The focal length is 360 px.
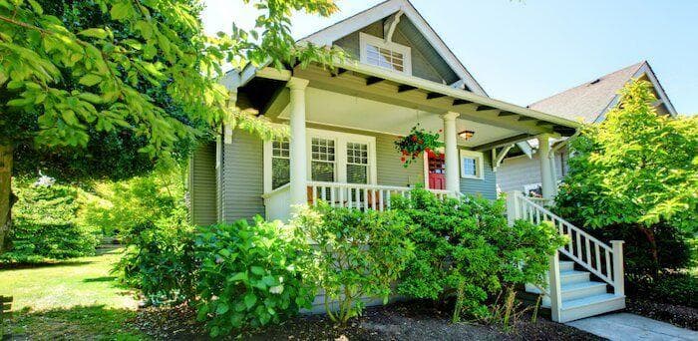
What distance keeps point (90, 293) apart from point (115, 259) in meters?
7.02

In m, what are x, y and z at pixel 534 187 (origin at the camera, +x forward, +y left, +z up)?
(13.50, -6.99, -0.66)

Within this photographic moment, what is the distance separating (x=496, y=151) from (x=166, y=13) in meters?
11.0

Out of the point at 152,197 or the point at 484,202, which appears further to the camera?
the point at 152,197

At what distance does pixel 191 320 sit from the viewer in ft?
14.3

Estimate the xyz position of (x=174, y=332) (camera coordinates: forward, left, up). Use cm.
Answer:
(405, 197, -183)

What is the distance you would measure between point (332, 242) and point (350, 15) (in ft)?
17.9

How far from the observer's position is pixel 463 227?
4.73m

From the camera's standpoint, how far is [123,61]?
71.6 inches

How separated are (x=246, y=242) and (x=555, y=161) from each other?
43.3 feet

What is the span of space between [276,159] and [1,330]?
498 cm

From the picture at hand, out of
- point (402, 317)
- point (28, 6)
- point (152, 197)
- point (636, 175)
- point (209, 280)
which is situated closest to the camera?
point (28, 6)

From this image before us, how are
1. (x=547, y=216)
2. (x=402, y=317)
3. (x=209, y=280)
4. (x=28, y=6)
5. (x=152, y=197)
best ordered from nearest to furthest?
(x=28, y=6) → (x=209, y=280) → (x=402, y=317) → (x=547, y=216) → (x=152, y=197)

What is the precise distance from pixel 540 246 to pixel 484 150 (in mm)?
6566

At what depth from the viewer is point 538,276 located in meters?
4.90

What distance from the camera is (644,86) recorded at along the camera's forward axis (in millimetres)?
6238

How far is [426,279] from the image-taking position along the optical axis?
180 inches

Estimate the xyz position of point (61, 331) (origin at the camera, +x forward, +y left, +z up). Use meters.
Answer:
(4.24, 3.39, -1.90)

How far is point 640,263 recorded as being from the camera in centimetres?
657

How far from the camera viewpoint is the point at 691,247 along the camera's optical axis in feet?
22.9

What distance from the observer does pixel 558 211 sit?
7.08 metres

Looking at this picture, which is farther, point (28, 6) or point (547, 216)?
point (547, 216)

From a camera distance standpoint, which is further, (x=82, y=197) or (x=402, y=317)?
(x=82, y=197)
